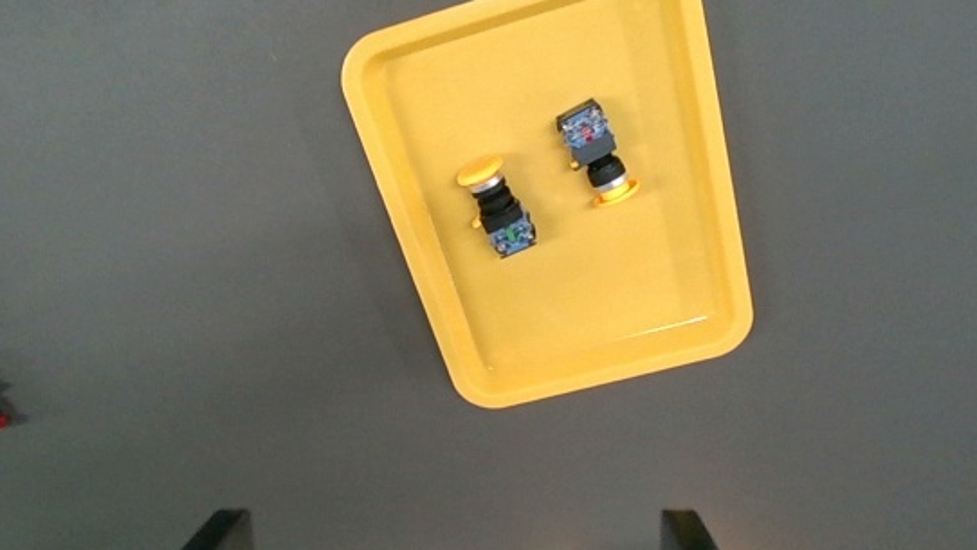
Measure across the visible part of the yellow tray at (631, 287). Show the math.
Real size ≈ 26.4 cm
Opposite edges: (400, 239), (723, 138)
Size in pixels = √((723 − 400)² + (239 − 138)²) = 338 px
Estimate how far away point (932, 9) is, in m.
0.51
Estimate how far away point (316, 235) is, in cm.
60.1
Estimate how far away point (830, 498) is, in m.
0.70
